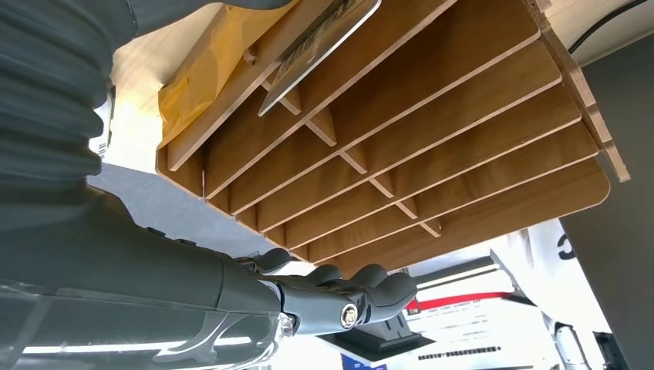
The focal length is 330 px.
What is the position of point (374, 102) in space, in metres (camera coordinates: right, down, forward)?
(0.025, -0.044, 0.168)

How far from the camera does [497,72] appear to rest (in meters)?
0.150

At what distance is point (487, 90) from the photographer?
15.2cm

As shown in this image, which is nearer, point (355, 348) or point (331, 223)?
point (331, 223)

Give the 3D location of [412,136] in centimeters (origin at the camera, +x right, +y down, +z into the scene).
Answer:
(4.5, -2.7, 17.3)

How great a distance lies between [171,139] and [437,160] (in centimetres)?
16.0

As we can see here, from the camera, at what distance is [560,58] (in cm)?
13.6

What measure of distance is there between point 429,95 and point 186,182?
155mm

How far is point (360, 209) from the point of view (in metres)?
0.216

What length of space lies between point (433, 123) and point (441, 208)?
0.061 meters

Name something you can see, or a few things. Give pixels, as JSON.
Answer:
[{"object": "card", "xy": [320, 50]}]

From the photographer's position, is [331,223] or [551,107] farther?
[331,223]

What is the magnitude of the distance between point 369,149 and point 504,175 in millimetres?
76

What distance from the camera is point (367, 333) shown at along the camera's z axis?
51.92 inches

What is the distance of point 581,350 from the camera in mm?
1554

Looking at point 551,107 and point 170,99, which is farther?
point 170,99

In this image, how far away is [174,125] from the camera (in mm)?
204

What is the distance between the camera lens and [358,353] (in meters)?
1.186
